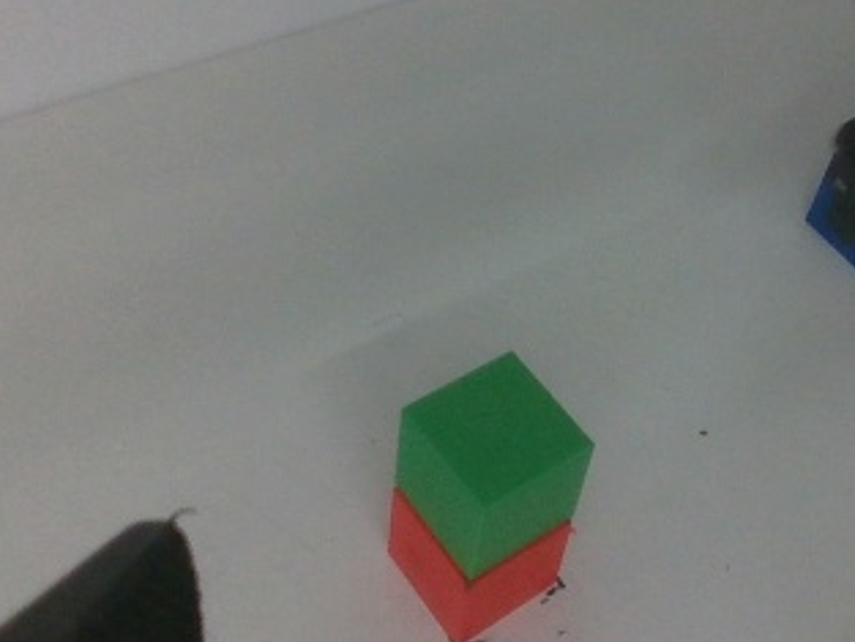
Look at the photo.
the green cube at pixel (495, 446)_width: 6.5 cm
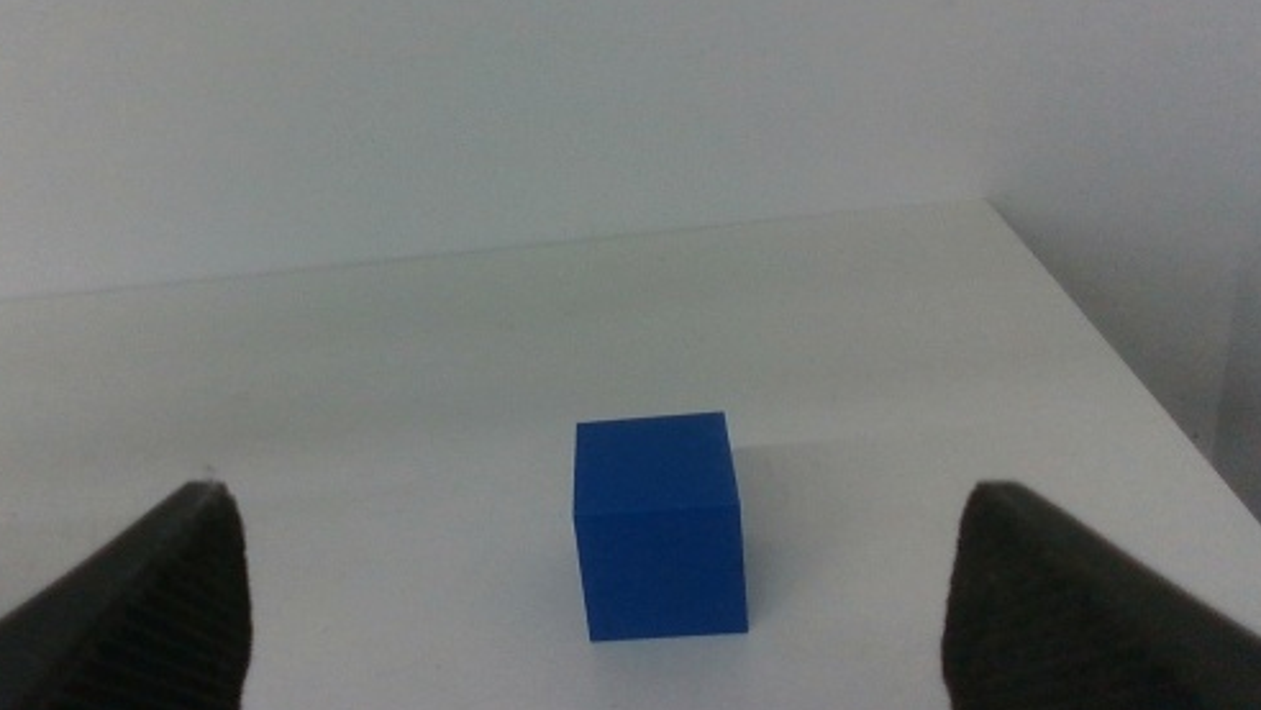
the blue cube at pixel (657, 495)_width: 4.8 cm
